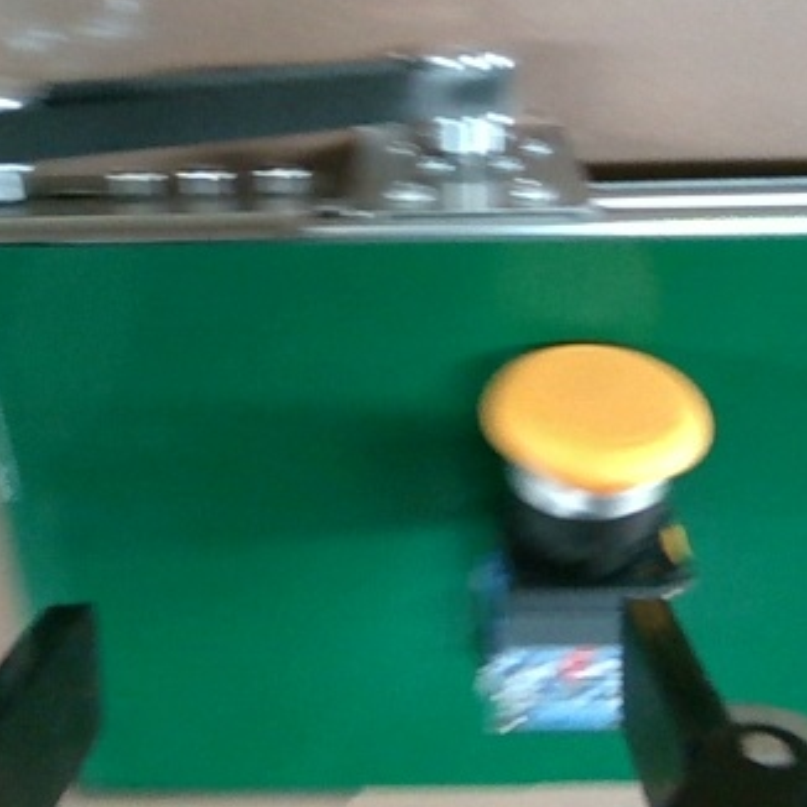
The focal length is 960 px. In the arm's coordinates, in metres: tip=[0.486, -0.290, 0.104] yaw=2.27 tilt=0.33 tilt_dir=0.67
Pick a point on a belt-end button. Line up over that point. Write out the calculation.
Belt-end button: at (595, 441)
Where the gripper would land: (376, 478)
Error right in the picture ≈ 0.043 m
Error up in the picture ≈ 0.020 m
Picture right, in the arm's axes = (cos(yaw), sin(yaw)) = (cos(2.27), sin(2.27)) = (-0.644, 0.765)
Picture up, in the arm's axes = (-sin(yaw), cos(yaw)) = (-0.765, -0.644)
Move = error right · picture right + error up · picture up = 0.043 · (-0.644, 0.765) + 0.020 · (-0.765, -0.644) = (-0.043, 0.020) m
New position = tip + move = (0.486, -0.290) + (-0.043, 0.020) = (0.443, -0.270) m
Length of the move = √((-0.043)² + 0.020²) = 0.047 m
Lined up before moving (within 0.02 m)? 0.047 ≥ 0.02, so no
